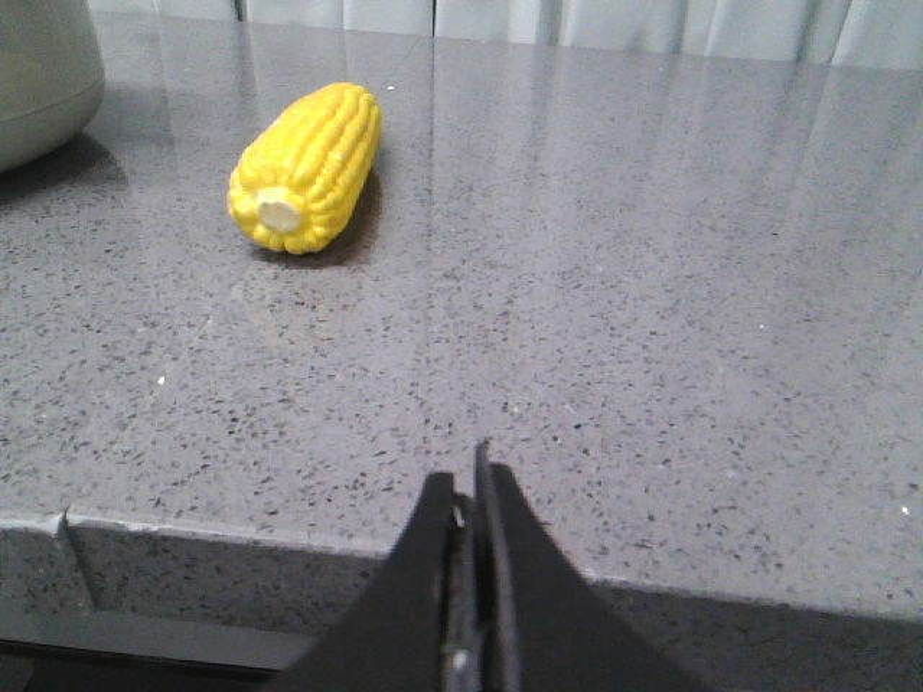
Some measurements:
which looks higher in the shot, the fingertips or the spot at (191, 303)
the spot at (191, 303)

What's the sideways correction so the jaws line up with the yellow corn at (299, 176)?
6.7 cm to the left

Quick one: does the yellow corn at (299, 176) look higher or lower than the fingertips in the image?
higher

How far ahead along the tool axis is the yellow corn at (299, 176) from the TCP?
18.5 cm

